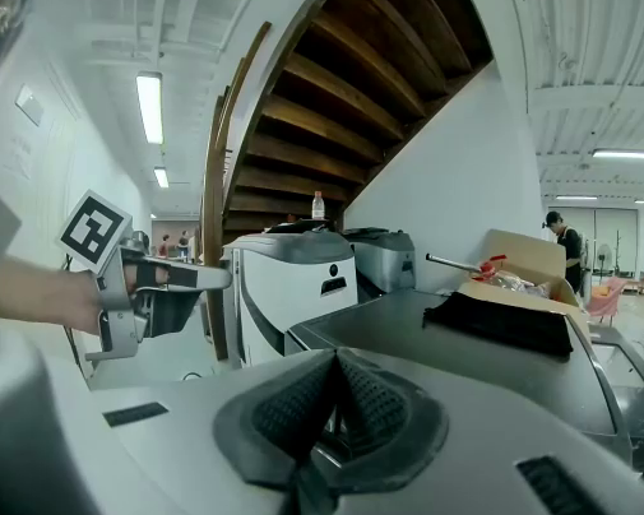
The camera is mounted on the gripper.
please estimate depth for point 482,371 ~0.7 feet
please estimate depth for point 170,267 ~0.6 feet
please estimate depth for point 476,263 ~3.9 feet
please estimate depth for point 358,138 ~4.6 feet
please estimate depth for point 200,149 ~8.8 feet
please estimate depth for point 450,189 ~4.1 feet
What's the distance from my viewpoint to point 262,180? ~4.6 feet
